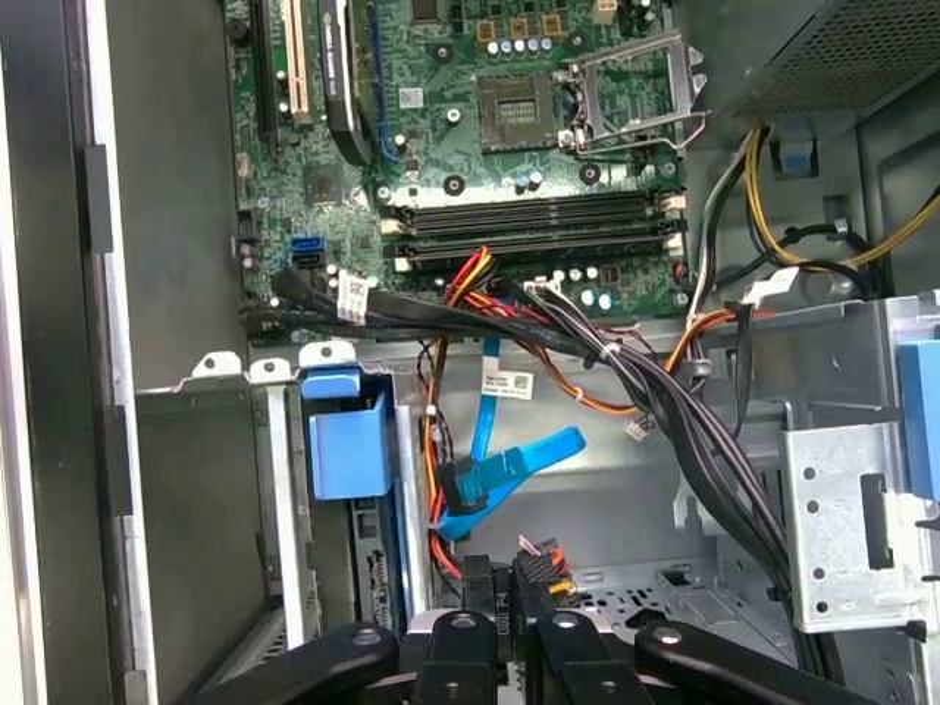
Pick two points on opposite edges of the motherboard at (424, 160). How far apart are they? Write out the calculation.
True size ≈ 24.4 cm
Edge pixels: (235, 160), (680, 160)
Apparent size = 680 − 235 = 445 px
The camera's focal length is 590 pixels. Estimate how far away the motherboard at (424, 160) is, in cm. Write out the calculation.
Distance = focal length × true size / apparent size = 590 × 24.4 / 445 = 32.4 cm
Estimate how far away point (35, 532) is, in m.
0.160
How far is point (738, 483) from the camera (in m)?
0.220
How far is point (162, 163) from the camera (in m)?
0.229
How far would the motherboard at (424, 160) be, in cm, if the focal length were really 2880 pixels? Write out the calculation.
Distance = focal length × true size / apparent size = 2880 × 24.4 / 445 = 157.9 cm
